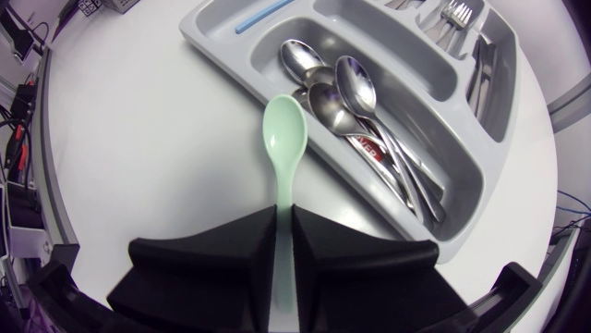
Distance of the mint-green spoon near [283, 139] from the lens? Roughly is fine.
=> Roughly 104 mm.
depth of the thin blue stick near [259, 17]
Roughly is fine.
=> Roughly 174 mm.
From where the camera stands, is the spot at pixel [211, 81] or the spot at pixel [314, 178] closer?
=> The spot at pixel [314, 178].
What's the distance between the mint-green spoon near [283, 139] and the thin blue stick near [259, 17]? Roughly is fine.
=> Roughly 149 mm.
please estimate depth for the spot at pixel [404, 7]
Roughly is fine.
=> Roughly 176 mm.
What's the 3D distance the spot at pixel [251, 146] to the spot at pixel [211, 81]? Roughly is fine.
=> Roughly 71 mm.
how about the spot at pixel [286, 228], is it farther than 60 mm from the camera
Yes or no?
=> Yes.
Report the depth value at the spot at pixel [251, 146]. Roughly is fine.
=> Roughly 149 mm.
